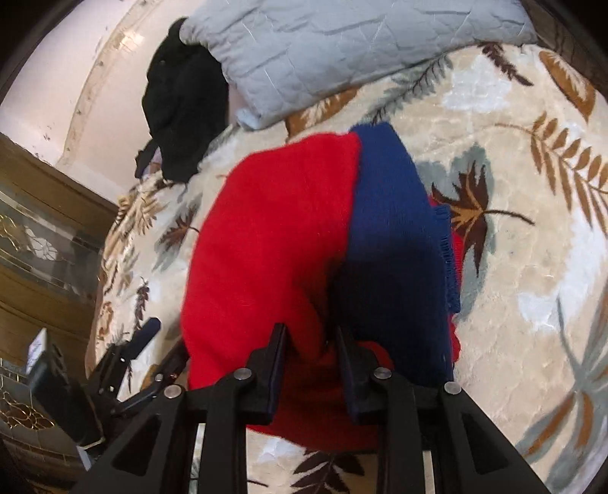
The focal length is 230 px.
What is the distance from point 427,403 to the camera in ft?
0.21

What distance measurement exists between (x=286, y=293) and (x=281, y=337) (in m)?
0.03

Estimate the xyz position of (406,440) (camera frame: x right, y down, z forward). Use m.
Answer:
(0.026, 0.046, 0.046)

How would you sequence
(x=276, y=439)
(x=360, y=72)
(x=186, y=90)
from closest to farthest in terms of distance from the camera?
(x=276, y=439) < (x=360, y=72) < (x=186, y=90)

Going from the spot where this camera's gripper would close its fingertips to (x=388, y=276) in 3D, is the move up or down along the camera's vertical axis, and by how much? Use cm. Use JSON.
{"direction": "up", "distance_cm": 3.2}

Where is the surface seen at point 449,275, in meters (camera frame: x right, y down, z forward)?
(0.076, 0.004, 0.110)

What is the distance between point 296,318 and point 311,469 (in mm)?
123

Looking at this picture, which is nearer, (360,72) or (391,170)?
(391,170)

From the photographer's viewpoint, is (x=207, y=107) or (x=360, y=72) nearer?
(x=360, y=72)

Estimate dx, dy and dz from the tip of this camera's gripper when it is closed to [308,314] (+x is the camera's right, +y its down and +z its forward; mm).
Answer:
(-1, -13, -12)

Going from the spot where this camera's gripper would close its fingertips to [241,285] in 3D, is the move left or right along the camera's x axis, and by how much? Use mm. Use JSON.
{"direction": "left", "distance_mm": 42}

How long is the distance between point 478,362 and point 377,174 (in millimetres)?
136

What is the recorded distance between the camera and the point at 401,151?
0.477 feet

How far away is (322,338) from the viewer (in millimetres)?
115

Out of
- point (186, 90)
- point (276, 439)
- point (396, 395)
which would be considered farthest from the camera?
point (186, 90)

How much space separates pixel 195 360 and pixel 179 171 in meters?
0.45

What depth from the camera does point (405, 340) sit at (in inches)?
4.00

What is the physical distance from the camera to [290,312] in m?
0.12

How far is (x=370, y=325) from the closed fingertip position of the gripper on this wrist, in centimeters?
3.5

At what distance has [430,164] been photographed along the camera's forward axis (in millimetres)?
167

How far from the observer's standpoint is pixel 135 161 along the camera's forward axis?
0.82 m

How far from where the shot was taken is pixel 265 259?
136mm

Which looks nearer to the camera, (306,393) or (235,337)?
(306,393)

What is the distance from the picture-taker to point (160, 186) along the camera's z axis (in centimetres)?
48.9

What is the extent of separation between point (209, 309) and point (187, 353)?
70 millimetres

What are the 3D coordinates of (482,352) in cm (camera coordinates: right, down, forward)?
(10.4, 5.1, 10.5)

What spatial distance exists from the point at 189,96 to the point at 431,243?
517 millimetres
